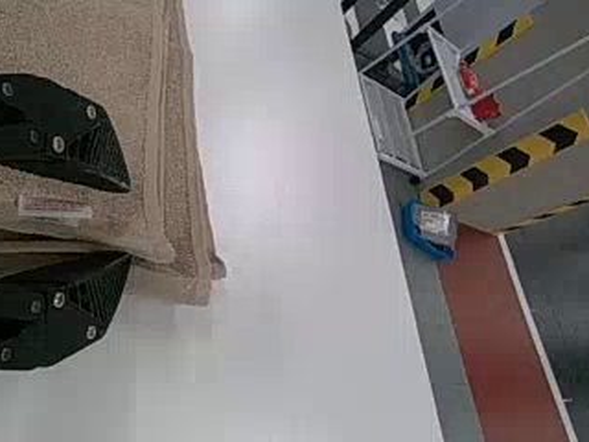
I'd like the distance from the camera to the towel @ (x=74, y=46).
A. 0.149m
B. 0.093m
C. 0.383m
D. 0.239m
D
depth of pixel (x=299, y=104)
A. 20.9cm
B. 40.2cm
B
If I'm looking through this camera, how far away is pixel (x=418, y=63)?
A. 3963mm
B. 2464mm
B
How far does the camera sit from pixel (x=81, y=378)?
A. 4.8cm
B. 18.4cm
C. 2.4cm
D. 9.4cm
B
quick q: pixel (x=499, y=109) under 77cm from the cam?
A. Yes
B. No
B
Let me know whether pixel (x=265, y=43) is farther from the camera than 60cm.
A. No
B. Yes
A
